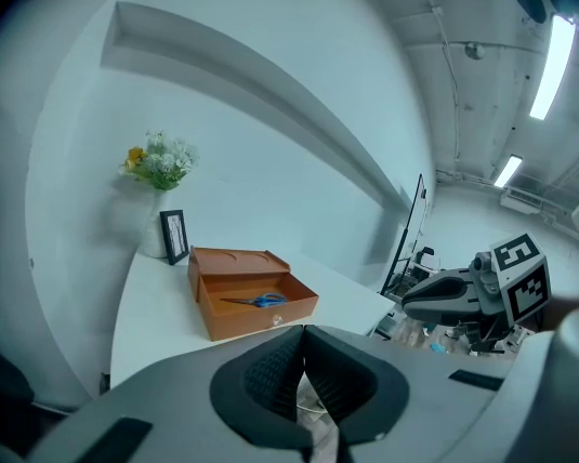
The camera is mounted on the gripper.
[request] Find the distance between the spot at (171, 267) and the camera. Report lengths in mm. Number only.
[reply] 429
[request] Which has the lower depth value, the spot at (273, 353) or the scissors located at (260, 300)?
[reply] spot at (273, 353)
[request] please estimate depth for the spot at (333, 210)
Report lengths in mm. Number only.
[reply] 1165
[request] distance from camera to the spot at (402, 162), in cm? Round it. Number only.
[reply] 147
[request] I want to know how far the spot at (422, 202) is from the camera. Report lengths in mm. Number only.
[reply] 1796
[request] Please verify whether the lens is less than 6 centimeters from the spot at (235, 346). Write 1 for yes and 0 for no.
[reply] 0
